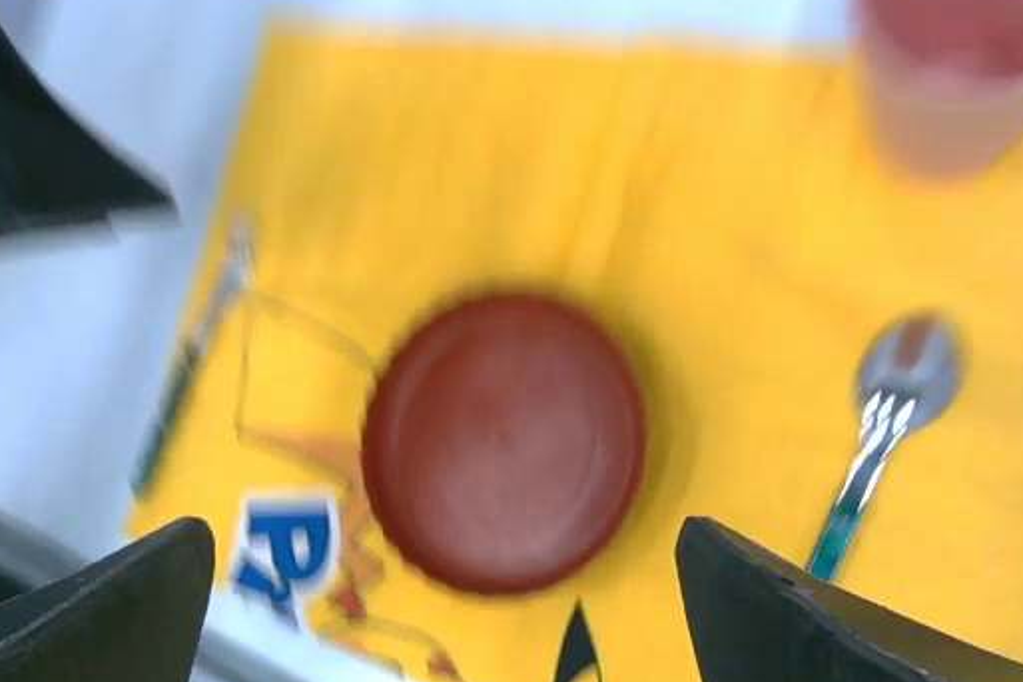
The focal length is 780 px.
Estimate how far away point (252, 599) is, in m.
0.513
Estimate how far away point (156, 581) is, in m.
0.121
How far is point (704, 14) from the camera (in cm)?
42.3
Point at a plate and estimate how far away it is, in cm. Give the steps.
Pixel: (503, 439)
Endpoints: (503, 292), (503, 593)
Size in pixels = 593 - 292 = 301 px
Physical size ≈ 16.9 cm
Depth = focal length × physical size / size in pixels = 780 × 16.9 / 301 = 43.8 cm
